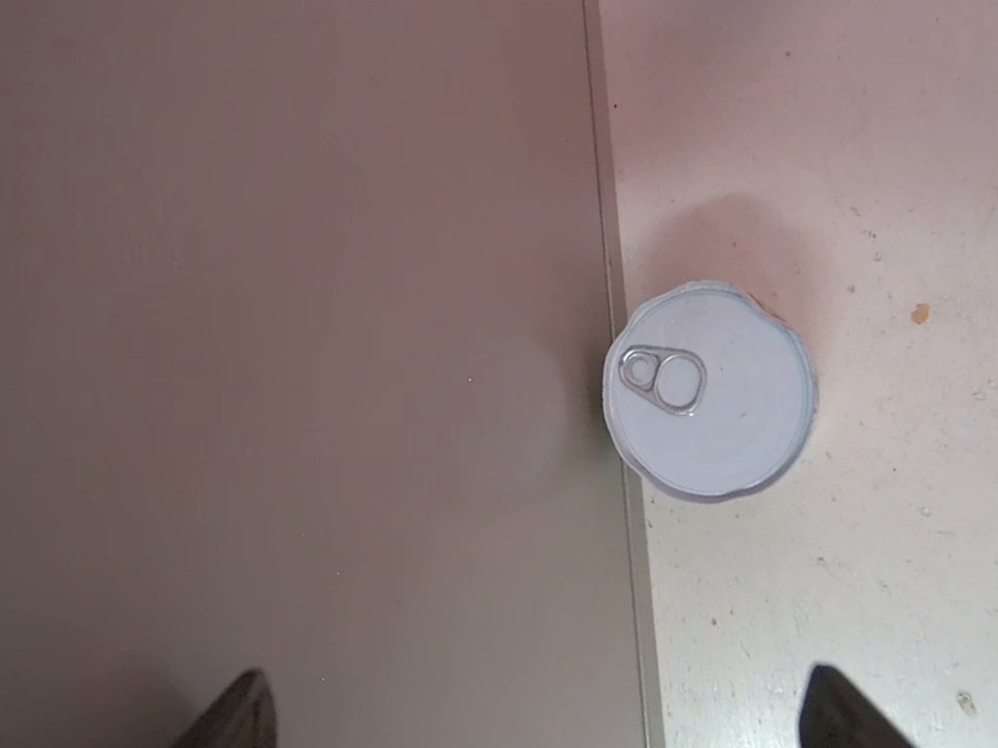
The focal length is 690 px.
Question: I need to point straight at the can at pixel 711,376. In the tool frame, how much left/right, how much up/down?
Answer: right by 69 millimeters, then down by 41 millimeters

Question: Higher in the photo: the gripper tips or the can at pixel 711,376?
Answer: the can at pixel 711,376

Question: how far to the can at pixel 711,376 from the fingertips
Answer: 169 millimeters

